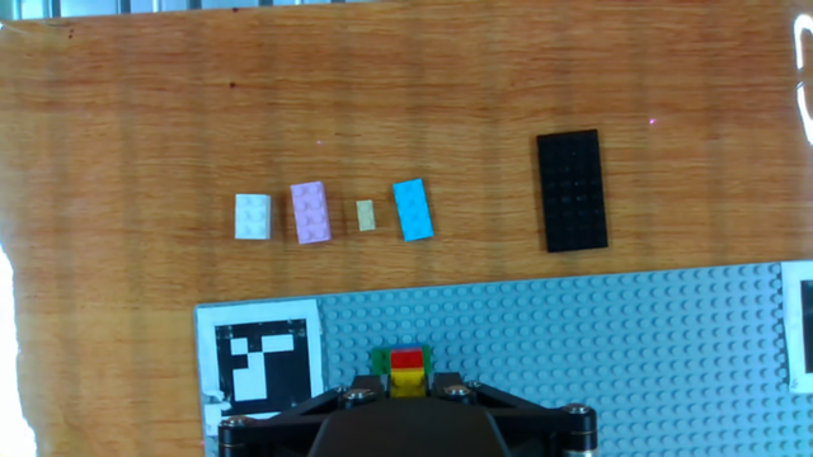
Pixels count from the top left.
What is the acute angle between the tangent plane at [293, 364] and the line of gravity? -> About 89 deg
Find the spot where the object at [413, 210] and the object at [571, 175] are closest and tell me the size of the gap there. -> About 6.0 cm
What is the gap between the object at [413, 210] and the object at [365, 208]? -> About 1.2 cm
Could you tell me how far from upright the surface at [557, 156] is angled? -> About 88 deg
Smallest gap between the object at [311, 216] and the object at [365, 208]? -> About 1.5 cm
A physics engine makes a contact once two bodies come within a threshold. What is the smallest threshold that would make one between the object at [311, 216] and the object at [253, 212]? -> About 1.4 cm
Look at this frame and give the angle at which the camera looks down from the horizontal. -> About 88 deg
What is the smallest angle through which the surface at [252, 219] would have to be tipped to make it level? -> About 2 deg
